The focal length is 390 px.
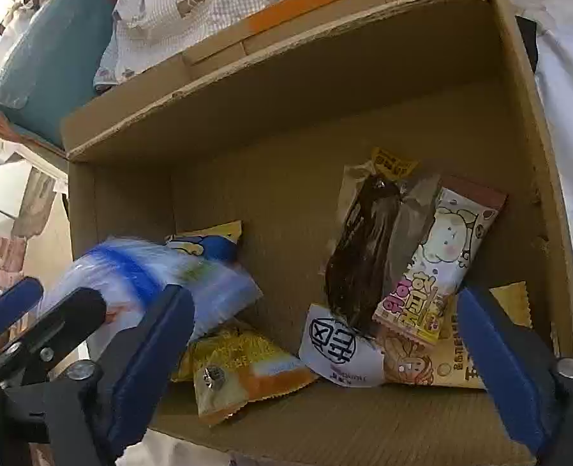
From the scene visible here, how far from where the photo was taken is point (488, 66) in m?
0.179

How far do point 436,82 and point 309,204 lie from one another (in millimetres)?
115

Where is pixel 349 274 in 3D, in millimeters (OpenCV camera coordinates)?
(37, 25, 232)

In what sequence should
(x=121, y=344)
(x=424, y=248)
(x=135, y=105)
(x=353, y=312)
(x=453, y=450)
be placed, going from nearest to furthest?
(x=121, y=344), (x=453, y=450), (x=424, y=248), (x=353, y=312), (x=135, y=105)

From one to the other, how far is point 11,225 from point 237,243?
2627mm

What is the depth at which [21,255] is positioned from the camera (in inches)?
79.41

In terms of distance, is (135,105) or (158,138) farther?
(135,105)

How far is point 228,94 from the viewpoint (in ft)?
0.622

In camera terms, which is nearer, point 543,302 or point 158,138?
point 543,302

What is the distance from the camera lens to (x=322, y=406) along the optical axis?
0.718 feet

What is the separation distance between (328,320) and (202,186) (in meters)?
0.147

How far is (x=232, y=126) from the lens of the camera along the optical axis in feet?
0.792

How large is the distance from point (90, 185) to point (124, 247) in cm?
9.7

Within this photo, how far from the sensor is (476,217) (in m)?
0.194

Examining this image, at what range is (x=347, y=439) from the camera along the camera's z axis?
17.4 centimetres

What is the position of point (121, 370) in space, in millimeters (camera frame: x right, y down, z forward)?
(-38, 32, 81)

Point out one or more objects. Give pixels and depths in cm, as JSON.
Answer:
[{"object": "brown-wrapped snack", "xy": [364, 252], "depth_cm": 22.3}, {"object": "white packet", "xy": [341, 348], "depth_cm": 23.8}, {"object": "pink cartoon packet", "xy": [431, 270], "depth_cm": 19.4}]

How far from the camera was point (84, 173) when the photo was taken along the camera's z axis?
25.9 cm
